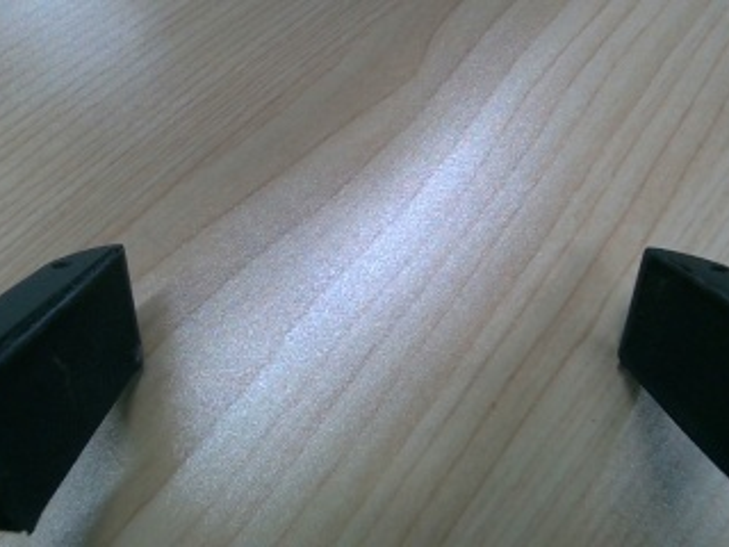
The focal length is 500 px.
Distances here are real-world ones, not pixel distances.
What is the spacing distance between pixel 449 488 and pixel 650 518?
0.130ft

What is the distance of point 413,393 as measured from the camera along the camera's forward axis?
0.347 ft

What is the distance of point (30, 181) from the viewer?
12.3 centimetres

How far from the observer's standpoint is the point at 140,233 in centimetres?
11.9

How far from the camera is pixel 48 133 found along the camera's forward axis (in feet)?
0.420

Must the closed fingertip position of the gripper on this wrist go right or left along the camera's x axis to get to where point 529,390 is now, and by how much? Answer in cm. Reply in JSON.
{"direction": "right", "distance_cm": 2.9}

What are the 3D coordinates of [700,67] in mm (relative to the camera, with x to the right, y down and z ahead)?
(90, -55, 134)

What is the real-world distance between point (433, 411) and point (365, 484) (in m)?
0.020

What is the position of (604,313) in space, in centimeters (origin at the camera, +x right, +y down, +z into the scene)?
(5.4, 0.9, 11.3)

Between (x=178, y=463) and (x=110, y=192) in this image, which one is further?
(x=110, y=192)

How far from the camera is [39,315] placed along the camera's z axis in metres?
0.067

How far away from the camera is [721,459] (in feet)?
0.240

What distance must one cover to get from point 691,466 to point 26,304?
0.386 ft

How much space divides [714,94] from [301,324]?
4.80 inches

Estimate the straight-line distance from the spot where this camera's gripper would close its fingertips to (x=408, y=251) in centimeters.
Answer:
1.0

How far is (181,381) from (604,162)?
0.113 meters

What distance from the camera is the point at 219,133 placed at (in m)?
0.128

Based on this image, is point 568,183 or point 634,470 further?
point 568,183

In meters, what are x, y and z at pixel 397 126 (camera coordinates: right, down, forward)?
(0.009, -0.038, 0.129)

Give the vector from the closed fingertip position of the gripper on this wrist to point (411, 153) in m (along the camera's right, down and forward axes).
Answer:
(0.006, -0.032, 0.015)

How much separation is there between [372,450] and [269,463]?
0.069 feet

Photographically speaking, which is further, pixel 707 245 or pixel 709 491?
pixel 707 245

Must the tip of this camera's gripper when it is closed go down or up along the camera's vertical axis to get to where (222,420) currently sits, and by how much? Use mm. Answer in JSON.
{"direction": "down", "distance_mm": 29}

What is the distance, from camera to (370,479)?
0.327 feet

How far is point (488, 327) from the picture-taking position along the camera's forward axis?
0.365 feet
